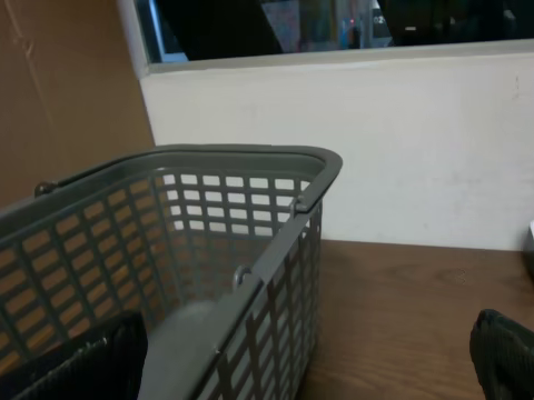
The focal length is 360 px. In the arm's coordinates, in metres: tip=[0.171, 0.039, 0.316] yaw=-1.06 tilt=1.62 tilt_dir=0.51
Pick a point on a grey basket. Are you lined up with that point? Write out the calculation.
Grey basket: pixel (132, 238)
Going straight down, the gripper lands: below the picture
Offset right in the picture ≈ -0.235 m
Offset up in the picture ≈ 0.330 m
Picture right, in the arm's axes = (cos(yaw), sin(yaw)) = (cos(-1.06), sin(-1.06)) = (0.489, -0.872)
Picture up, in the arm's axes = (-sin(yaw), cos(yaw)) = (0.872, 0.489)
Move = offset right · picture right + offset up · picture up = -0.235 · (0.489, -0.872) + 0.330 · (0.872, 0.489) = (0.173, 0.366) m
Target = tip + move = (0.171, 0.039) + (0.173, 0.366) = (0.344, 0.405) m
Length of the move = √(0.173² + 0.366²) = 0.405 m
Lined up (within 0.02 m)? 0.405 ≥ 0.02, so no
